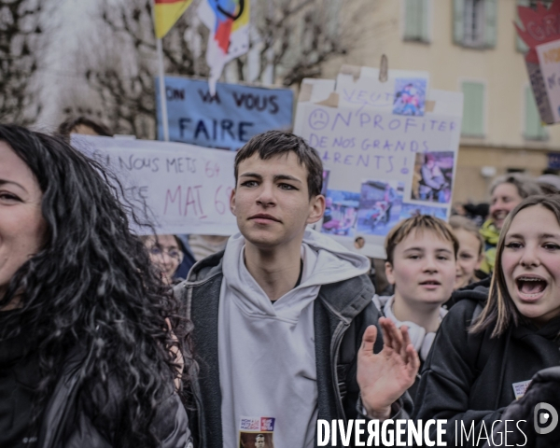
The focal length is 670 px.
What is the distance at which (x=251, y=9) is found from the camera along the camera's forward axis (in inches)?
683

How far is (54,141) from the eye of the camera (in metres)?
1.83

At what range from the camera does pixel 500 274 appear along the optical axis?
2.46 m

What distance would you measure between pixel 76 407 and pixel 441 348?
4.43 feet

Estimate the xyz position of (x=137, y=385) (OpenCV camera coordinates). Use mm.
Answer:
(-354, 402, 1655)

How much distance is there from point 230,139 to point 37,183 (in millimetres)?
3547

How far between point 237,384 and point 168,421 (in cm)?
60

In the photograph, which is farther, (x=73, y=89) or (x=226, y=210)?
(x=73, y=89)

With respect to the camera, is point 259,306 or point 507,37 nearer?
point 259,306

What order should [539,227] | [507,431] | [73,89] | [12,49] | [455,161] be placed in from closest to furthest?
[507,431] → [539,227] → [455,161] → [12,49] → [73,89]

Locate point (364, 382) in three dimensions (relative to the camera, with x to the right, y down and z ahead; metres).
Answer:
(0.28, 0.52, 2.20)

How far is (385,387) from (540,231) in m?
0.79

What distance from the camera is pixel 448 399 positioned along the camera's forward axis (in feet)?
7.55

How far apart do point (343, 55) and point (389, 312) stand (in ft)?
54.4

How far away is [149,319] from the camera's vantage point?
181cm

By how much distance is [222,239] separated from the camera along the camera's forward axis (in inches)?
196

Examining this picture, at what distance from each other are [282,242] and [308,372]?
0.48 meters

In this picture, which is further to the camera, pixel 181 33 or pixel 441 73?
pixel 441 73

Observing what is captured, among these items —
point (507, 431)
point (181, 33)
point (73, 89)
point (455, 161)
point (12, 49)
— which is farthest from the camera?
point (73, 89)

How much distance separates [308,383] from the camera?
2.34m

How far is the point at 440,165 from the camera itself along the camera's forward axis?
3980 millimetres

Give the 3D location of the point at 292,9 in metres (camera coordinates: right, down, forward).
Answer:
(0.34, -5.79, 18.00)

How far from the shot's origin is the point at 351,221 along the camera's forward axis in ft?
12.7
